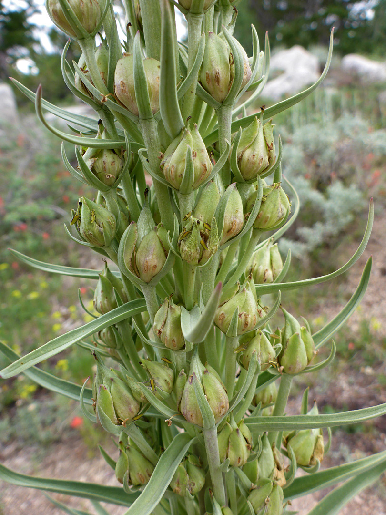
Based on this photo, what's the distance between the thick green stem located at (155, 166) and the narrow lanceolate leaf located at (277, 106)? 4.2 centimetres
